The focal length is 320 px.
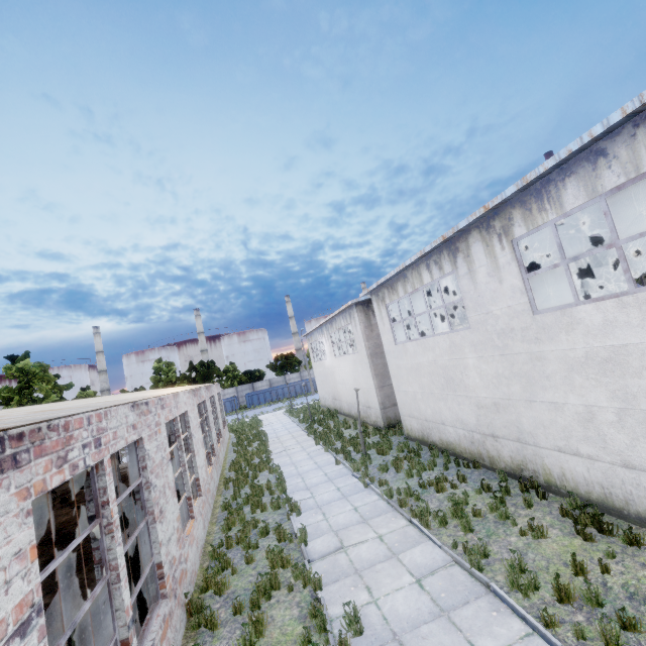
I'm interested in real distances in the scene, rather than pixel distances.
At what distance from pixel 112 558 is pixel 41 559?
11688 mm

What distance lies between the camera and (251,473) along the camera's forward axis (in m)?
16.0

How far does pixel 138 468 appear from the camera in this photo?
21.5ft

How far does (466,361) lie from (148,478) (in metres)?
9.95

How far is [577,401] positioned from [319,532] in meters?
7.87

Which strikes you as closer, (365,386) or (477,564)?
(477,564)

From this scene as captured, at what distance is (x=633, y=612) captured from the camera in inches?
203

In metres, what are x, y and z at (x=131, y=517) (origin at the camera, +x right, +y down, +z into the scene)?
(-5.52, 5.61, 9.33)

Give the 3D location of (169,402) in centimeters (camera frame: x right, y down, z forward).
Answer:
(-456, 235, 956)

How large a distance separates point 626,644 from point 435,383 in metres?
9.06

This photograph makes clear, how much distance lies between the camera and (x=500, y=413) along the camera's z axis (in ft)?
33.6

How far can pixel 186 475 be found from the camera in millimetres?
10086

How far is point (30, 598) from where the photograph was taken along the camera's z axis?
2.94 metres

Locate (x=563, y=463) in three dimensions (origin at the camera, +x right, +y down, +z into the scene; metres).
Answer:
(6.28, 3.67, 8.43)

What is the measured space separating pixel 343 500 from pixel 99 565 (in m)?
8.40

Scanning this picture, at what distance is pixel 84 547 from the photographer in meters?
12.2

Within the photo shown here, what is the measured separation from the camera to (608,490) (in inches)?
294

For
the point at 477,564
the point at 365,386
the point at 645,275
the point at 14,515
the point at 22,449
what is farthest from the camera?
the point at 645,275

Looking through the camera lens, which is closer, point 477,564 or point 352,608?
point 352,608

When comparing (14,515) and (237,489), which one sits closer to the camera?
(14,515)

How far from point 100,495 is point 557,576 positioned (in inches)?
301

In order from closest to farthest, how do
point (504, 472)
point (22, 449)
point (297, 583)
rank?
point (22, 449)
point (297, 583)
point (504, 472)

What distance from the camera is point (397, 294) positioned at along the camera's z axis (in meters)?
15.0
